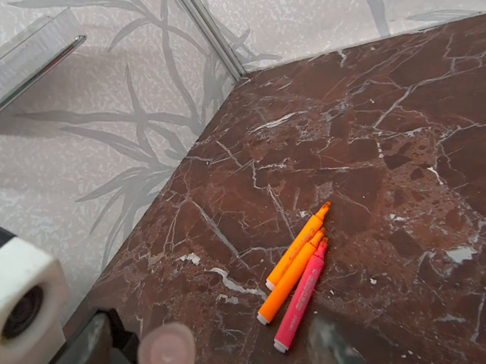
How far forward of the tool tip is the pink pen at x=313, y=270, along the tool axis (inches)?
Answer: roughly 7.9 inches
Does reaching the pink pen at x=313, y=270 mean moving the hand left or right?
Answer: right
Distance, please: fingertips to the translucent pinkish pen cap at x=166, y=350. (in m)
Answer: roughly 0.011 meters
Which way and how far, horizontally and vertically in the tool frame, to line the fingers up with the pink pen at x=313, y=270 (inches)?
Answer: 4.8 inches to the right and 7.6 inches down
